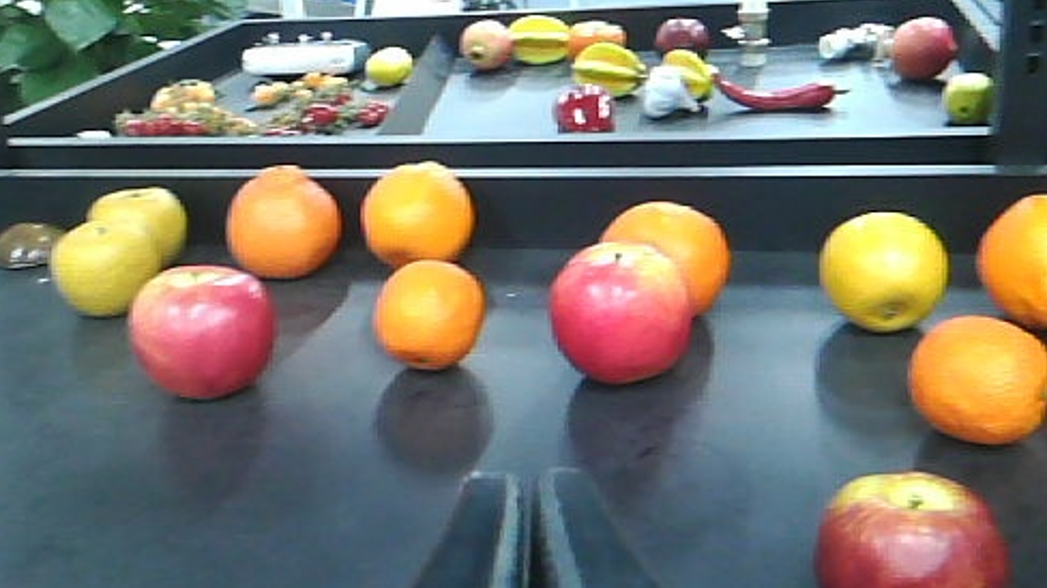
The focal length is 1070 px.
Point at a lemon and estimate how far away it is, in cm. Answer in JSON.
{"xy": [882, 260], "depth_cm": 72.7}
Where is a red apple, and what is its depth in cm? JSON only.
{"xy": [912, 556], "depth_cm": 42.8}
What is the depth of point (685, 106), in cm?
131.2
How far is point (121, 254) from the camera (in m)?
0.86
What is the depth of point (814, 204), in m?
0.89
